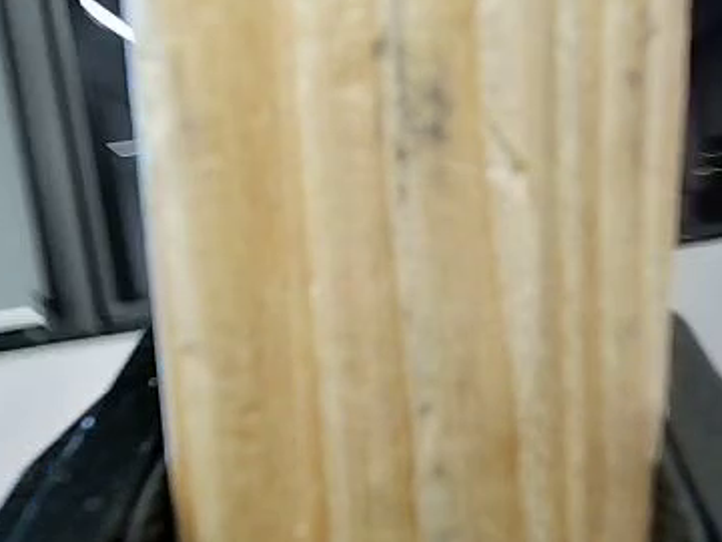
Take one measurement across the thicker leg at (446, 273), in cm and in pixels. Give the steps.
Actual size ~ 5.1 cm
Edges: (151, 273), (668, 273)
Size in pixels = 668 - 151 = 517 px
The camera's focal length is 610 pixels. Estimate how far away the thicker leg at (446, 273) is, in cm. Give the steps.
Distance from the camera = focal length * actual size / size in pixels = 610 * 5.1 / 517 = 6.0 cm
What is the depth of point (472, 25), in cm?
5.9
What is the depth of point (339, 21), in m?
0.057
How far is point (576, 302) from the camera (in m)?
0.061
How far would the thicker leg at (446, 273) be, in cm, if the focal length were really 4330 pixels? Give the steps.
Distance from the camera = focal length * actual size / size in pixels = 4330 * 5.1 / 517 = 42.7 cm
